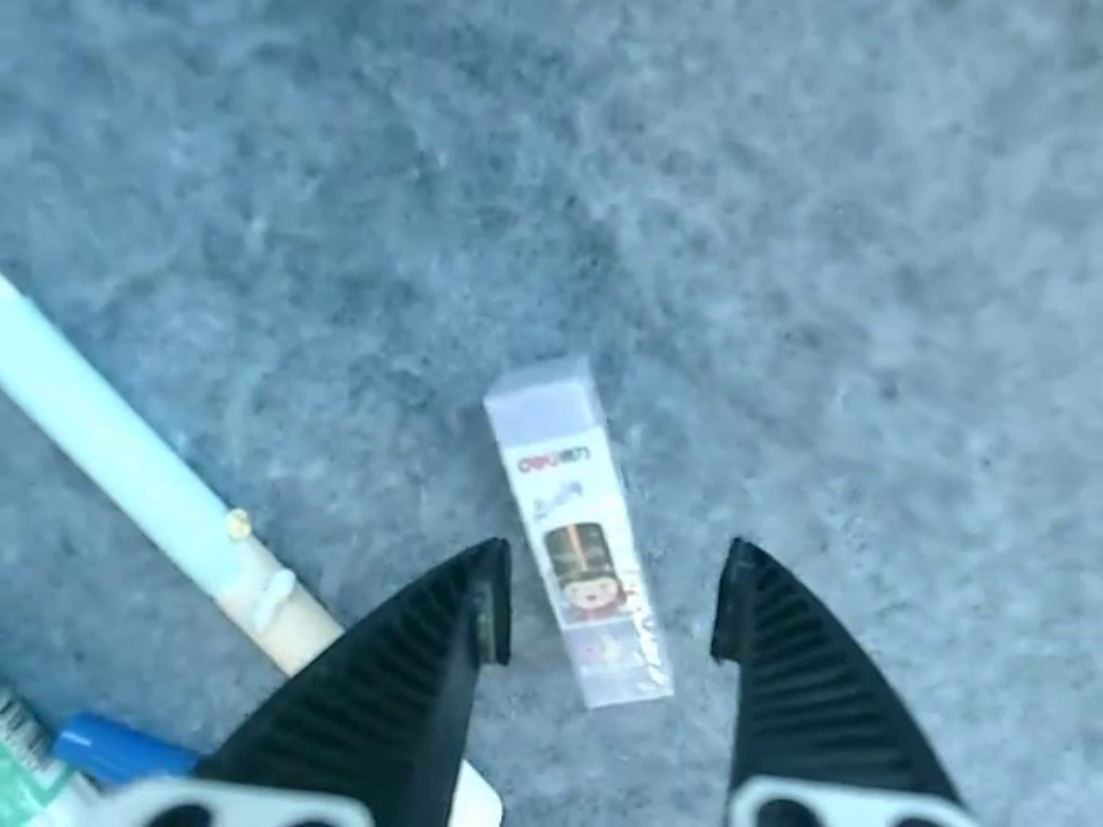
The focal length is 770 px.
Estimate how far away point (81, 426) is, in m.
0.122
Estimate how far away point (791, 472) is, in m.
0.133
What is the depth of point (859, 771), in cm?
8.1
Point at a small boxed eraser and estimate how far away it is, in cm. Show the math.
Location: (545, 412)
Edge pixels: (533, 551), (630, 521)
Apparent size = √((630 − 533)² + (551 − 521)²) = 102 px
Physical size ≈ 1.6 cm
Depth = focal length × physical size ÷ apparent size = 770 × 1.6 ÷ 102 = 12.1 cm
